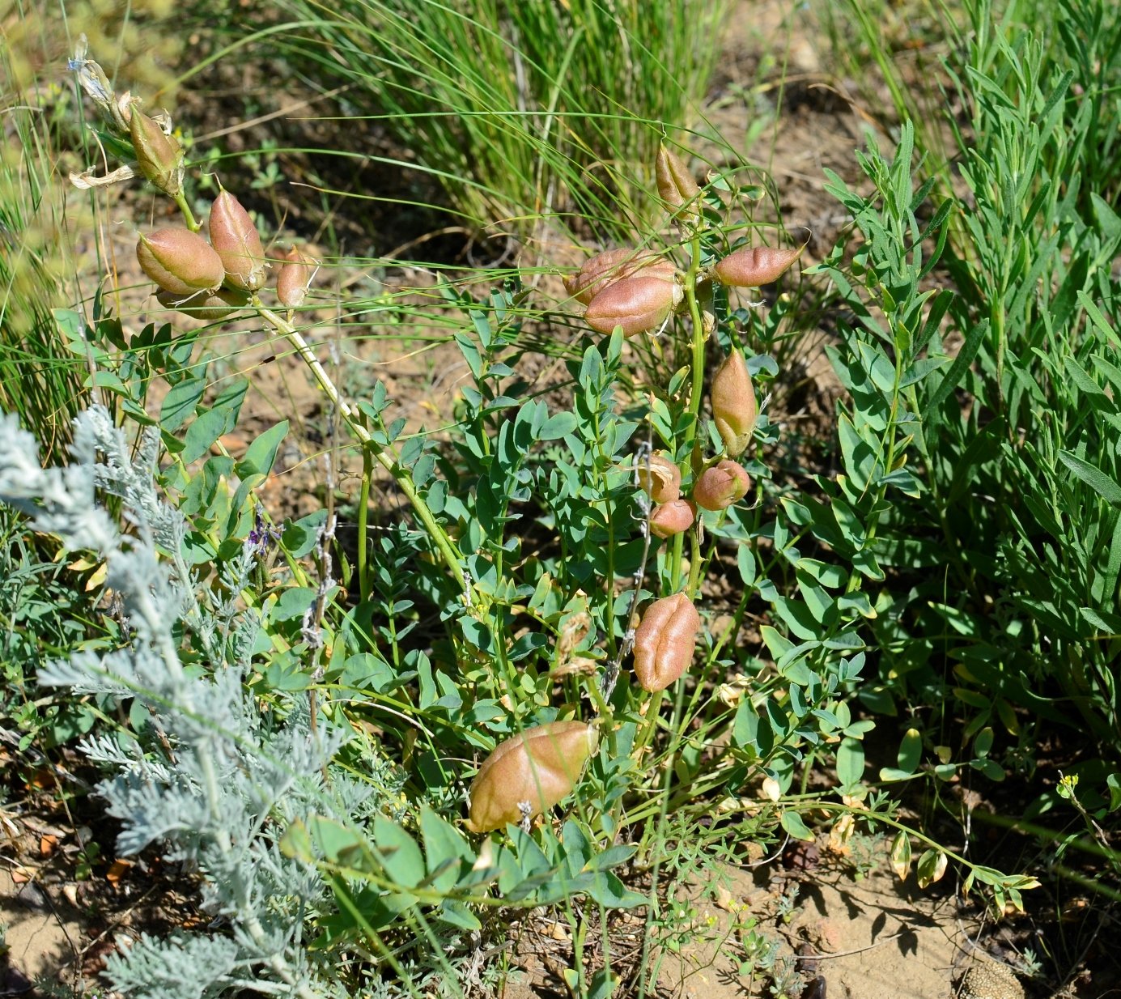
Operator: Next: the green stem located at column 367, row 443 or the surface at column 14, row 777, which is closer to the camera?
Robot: The green stem located at column 367, row 443 is closer.
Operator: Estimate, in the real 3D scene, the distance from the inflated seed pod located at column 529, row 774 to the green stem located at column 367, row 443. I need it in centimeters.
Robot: Around 9.7cm, point to point.
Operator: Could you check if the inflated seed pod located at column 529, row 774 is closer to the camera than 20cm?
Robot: no
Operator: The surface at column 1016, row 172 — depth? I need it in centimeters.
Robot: I'd say 47.8cm.
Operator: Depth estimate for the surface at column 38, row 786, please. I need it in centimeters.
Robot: That's 50.2cm.
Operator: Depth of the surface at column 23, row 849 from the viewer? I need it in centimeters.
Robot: That's 49.0cm.
